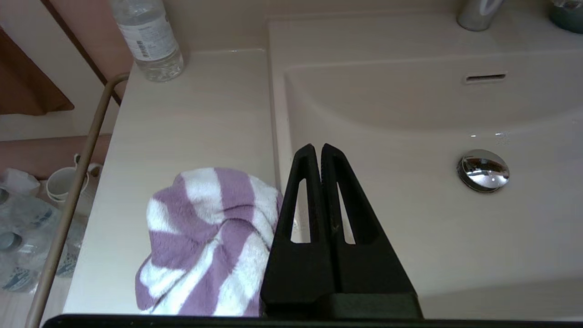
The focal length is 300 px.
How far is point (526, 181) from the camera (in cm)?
41.4
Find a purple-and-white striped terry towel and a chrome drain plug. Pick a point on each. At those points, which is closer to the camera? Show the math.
Purple-and-white striped terry towel: at (211, 214), depth ≈ 26.0 cm
Chrome drain plug: at (483, 169), depth ≈ 41.8 cm
Compare the depths: 26.0 < 41.8
Answer: purple-and-white striped terry towel
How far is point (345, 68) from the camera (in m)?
0.400
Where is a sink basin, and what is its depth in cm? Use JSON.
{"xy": [410, 103], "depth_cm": 45.0}
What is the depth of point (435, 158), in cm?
43.5
